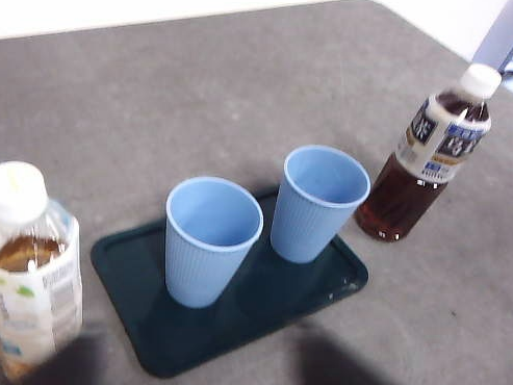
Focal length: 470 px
The dark tea bottle at <445, 130> to the white cap at <14, 186>, how far? Tell me briefly.
That's roughly 39.3 cm.
Looking at the picture, what's the actual width of the dark tea bottle at <445, 130>? Tell me briefly.
Somewhere near 6.5 cm.
What does the dark tea bottle at <445, 130> measure lengthwise? Tell me briefly.
Looks like 21.0 cm.
Could you estimate how far the dark tea bottle at <445, 130> is from the camera? Tell me briefly.
Approximately 45.4 cm.
